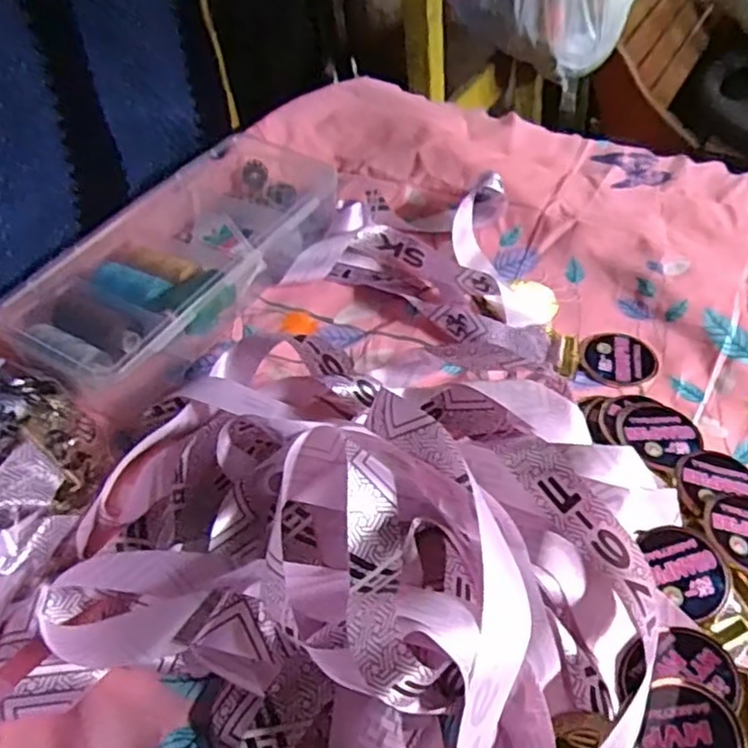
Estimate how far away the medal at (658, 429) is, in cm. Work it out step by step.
Endpoints: (617, 401), (690, 456)
True span ~ 5.5 cm
Span in pixels = sqrt((690 - 617)**2 + (456 - 401)**2) = 91 px
Focal length ~ 670 px
Distance from the camera = focal length * true span / span in pixels = 670 * 5.5 / 91 = 40.5 cm
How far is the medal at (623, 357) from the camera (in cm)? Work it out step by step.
Endpoints: (578, 361), (659, 361)
True span ~ 5.5 cm
Span in pixels = 659 - 578 = 81 px
Distance from the camera = focal length * true span / span in pixels = 670 * 5.5 / 81 = 45.5 cm
